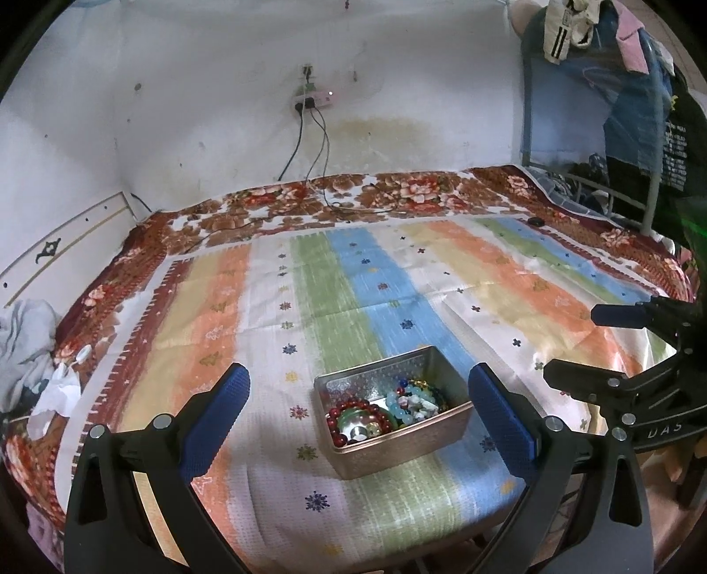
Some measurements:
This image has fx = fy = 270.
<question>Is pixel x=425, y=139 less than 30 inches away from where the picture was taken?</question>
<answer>no</answer>
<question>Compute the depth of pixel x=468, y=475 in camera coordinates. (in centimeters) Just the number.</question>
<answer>21.7</answer>
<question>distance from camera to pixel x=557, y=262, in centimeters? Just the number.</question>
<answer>61.2</answer>
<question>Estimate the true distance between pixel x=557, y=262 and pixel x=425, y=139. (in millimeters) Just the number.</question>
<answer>886</answer>
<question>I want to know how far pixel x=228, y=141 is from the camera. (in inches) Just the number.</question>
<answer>38.4</answer>
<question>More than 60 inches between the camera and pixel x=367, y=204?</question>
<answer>no</answer>
